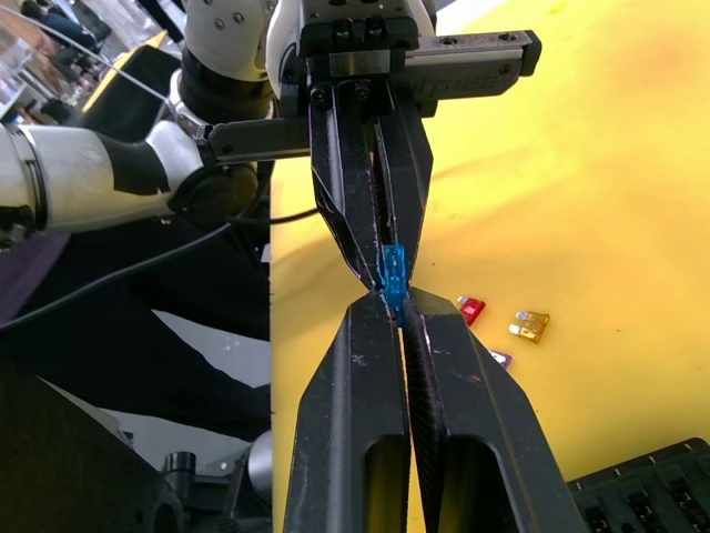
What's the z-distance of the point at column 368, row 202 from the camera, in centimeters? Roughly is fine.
11 cm.
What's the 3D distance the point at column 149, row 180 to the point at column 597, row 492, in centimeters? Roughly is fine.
30 cm.
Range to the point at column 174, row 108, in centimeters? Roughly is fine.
29 cm.
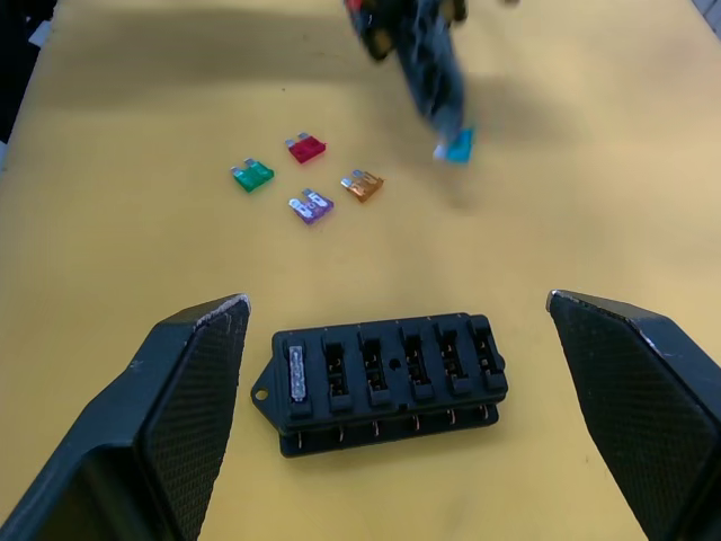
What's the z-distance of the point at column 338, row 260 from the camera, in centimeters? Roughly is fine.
22 cm.
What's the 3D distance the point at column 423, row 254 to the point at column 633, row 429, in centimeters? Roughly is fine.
16 cm.
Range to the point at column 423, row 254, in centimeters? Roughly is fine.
23 cm.
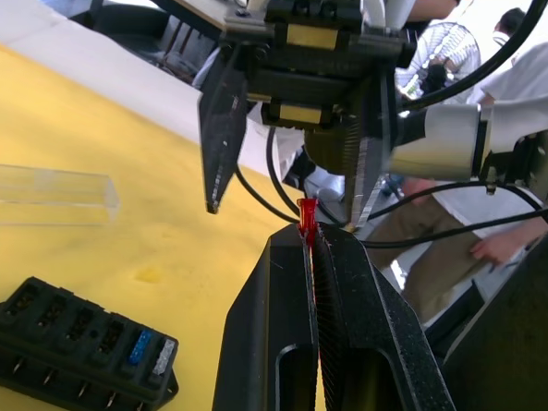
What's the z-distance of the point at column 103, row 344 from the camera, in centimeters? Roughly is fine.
18 cm.
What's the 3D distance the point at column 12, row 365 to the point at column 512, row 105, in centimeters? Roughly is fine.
36 cm.
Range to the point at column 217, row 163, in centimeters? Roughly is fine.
12 cm.
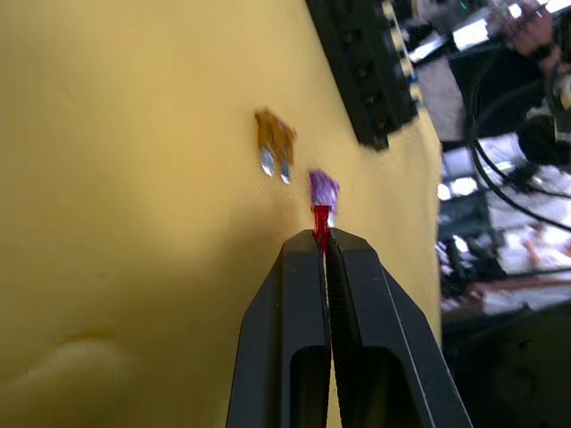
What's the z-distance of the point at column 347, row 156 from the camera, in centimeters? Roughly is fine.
19 cm.
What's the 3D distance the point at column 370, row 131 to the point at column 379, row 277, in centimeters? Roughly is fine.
15 cm.
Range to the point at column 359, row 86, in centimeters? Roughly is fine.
19 cm.
